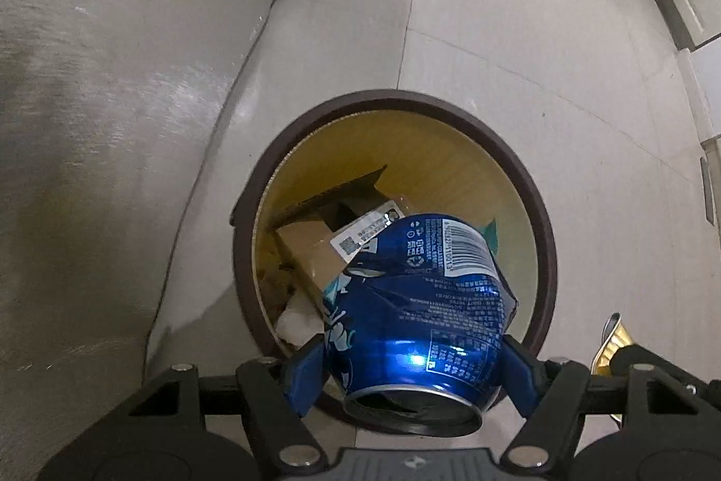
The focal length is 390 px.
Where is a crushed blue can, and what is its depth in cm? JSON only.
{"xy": [421, 314], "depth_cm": 13.0}
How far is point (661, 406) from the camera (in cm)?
7.9
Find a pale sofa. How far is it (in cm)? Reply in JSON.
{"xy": [104, 107], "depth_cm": 15.8}
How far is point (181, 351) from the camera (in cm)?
40.2
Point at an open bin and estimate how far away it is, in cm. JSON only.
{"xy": [394, 101], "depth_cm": 27.5}
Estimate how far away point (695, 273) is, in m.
0.920
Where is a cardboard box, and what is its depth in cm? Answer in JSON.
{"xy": [311, 243], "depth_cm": 32.5}
